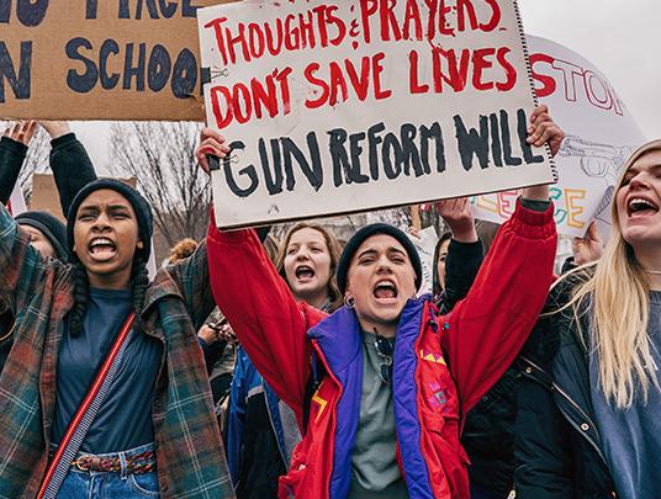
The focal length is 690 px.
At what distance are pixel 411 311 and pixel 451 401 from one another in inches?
13.2

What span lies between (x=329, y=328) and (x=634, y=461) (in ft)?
3.40

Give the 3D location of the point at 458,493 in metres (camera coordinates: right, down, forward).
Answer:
(0.41, 0.79, 2.28)

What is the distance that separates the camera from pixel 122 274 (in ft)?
8.67

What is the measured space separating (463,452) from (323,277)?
1727mm

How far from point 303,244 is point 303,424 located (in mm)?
1610

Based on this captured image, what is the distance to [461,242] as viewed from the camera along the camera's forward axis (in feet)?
9.71

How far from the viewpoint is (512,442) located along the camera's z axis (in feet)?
10.1

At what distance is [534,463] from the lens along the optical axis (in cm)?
225

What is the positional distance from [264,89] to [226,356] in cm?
297

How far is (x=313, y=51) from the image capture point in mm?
2447

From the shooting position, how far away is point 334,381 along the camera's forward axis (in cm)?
236

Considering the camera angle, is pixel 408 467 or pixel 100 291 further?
pixel 100 291

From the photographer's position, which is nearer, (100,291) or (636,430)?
(636,430)

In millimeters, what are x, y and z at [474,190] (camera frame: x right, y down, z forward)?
(479, -198, 2321)

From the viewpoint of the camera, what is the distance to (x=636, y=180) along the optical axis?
241 centimetres

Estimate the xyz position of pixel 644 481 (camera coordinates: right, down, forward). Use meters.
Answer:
(0.93, 0.69, 2.09)

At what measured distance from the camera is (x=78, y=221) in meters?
2.62

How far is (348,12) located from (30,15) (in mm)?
1249

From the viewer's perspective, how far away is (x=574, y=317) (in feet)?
7.72
